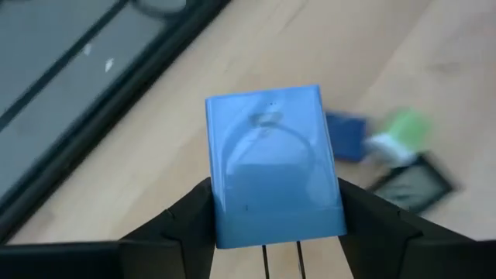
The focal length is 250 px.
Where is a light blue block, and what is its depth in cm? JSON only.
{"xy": [267, 163], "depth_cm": 8.7}
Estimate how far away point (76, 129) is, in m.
0.20
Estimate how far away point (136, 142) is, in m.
0.22
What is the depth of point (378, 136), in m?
0.17
